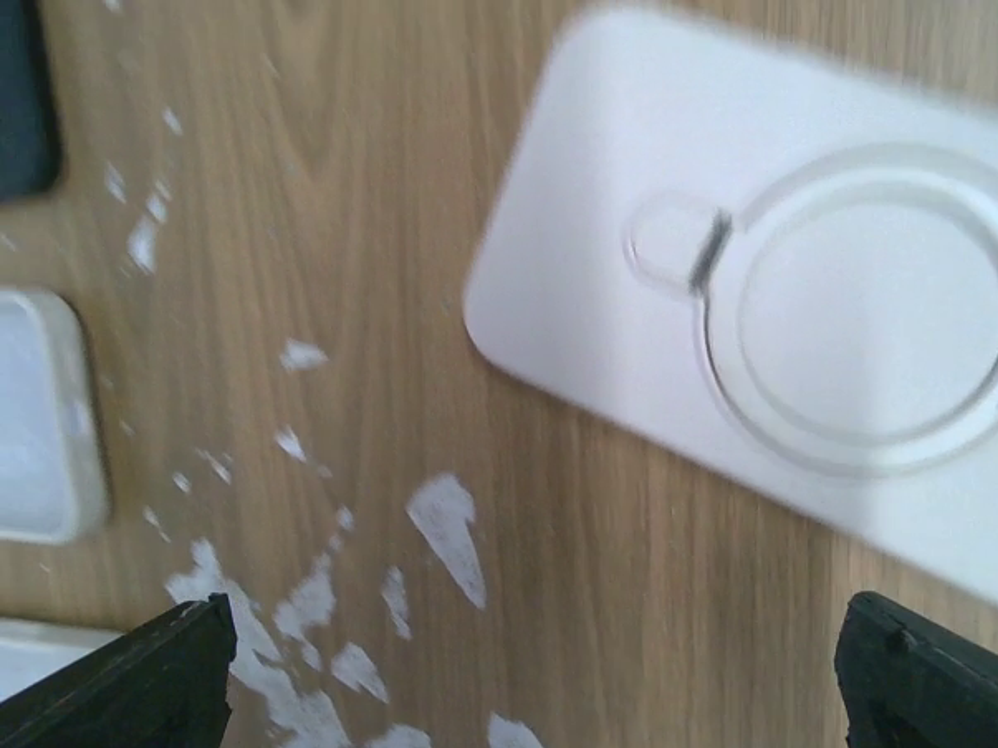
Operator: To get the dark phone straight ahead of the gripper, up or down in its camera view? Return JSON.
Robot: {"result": "up"}
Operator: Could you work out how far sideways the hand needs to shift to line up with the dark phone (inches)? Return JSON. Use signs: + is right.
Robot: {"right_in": -5.5}
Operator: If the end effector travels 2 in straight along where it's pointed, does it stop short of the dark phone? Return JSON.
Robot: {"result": true}
